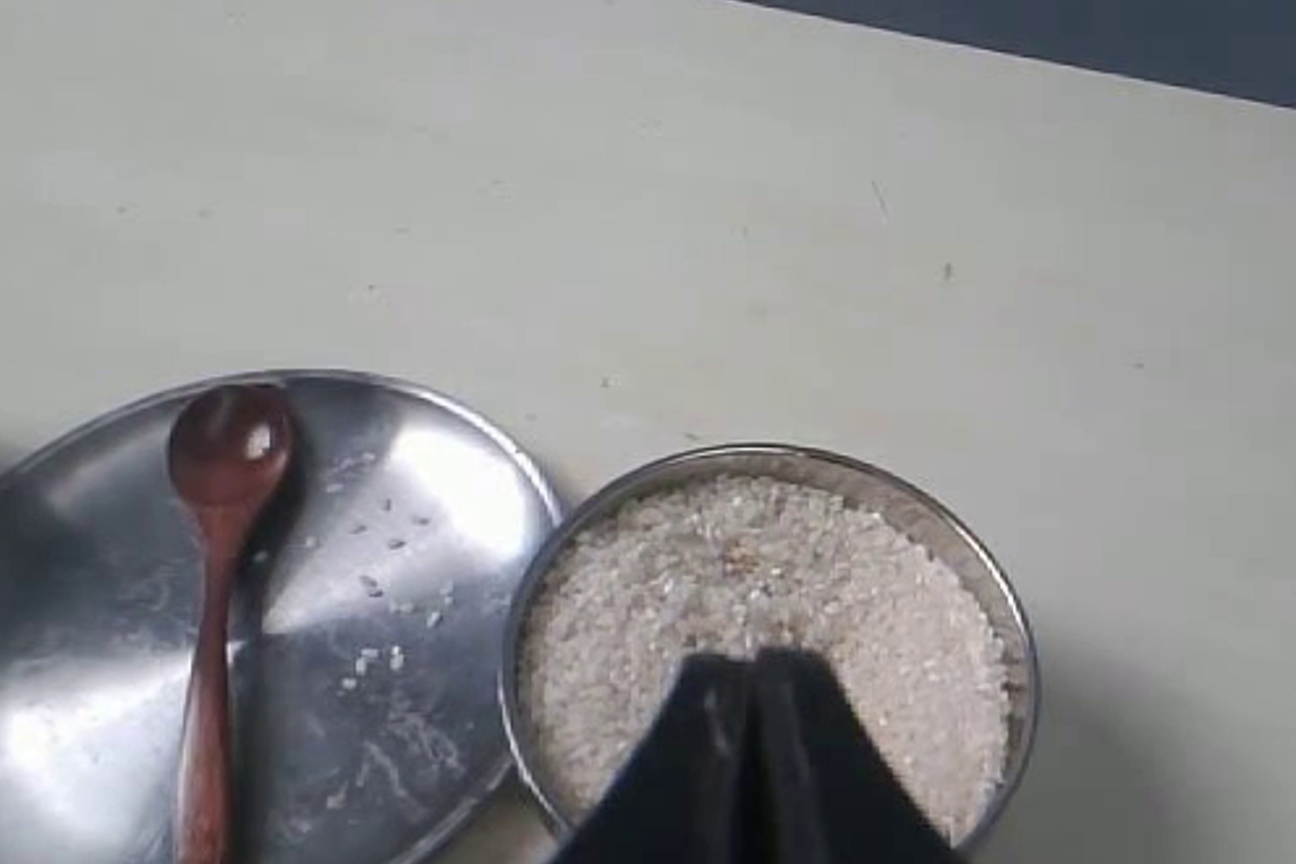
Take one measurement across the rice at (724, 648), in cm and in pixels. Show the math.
Actual size ≈ 12.6 cm
Edges: (526, 635), (1004, 668)
Apparent size = √((1004 − 526)² + (668 − 635)²) = 479 px
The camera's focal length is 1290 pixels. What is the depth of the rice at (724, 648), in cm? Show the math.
Depth = focal length × actual size ÷ apparent size = 1290 × 12.6 ÷ 479 = 33.9 cm
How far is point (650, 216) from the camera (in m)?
0.555
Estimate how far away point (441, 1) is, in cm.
66.5
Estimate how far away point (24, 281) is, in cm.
50.5
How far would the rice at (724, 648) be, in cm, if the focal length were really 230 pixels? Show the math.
Depth = focal length × actual size ÷ apparent size = 230 × 12.6 ÷ 479 = 6.1 cm
